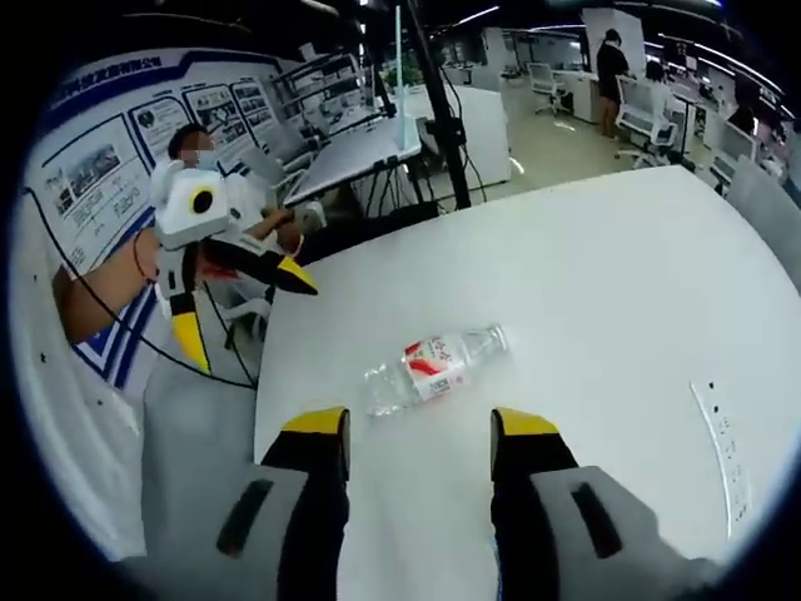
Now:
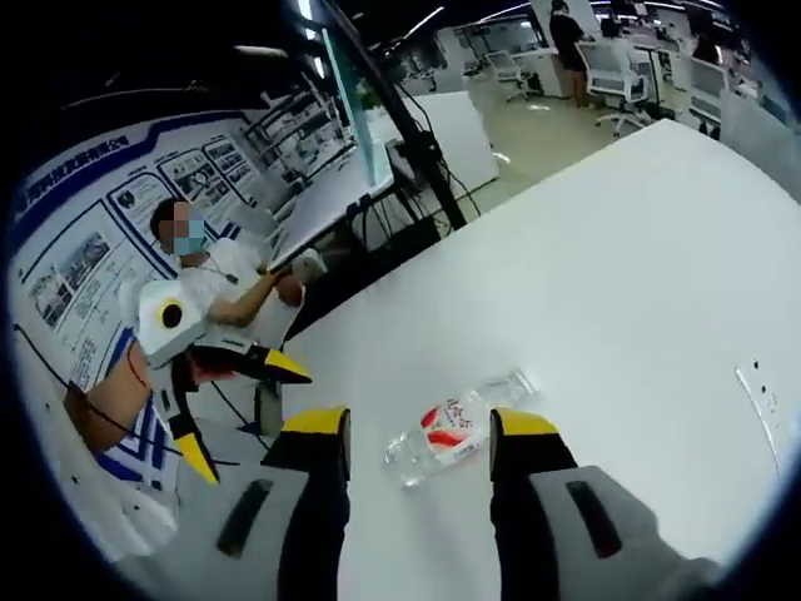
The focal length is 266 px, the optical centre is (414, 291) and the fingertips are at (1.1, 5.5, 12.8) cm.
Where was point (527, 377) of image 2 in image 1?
[504, 333]
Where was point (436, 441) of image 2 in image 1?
[416, 368]
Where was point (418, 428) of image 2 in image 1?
[400, 359]
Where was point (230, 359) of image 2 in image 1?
[242, 260]
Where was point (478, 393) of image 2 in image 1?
[460, 336]
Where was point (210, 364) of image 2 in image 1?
[219, 262]
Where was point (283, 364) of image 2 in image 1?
[295, 272]
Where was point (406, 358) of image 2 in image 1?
[395, 304]
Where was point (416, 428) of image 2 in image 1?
[397, 361]
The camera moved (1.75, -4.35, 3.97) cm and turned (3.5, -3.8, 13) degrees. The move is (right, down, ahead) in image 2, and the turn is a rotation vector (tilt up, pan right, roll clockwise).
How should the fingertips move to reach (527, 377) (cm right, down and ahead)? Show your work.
Same point in image 1: (504, 333)
Lens distortion: too large to triangulate
Depth by eye ≈ 24.8 cm
Right of the camera ≈ 11.8 cm
Down from the camera ≈ 9.0 cm
From the fingertips = (right, down, depth) − fingertips = (11.8, 9.0, 24.8) − (1.1, 5.5, 12.8) = (10.7, 3.5, 12.0) cm
Between the fingers? no
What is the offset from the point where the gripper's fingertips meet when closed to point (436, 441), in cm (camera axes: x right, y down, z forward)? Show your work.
Same point in image 1: (416, 368)
Lens distortion: too large to triangulate
Depth by eye ≈ 20.0 cm
Right of the camera ≈ 1.9 cm
Down from the camera ≈ 12.8 cm
From the fingertips = (right, down, depth) − fingertips = (1.9, 12.8, 20.0) − (1.1, 5.5, 12.8) = (0.8, 7.3, 7.2) cm
Between the fingers? no
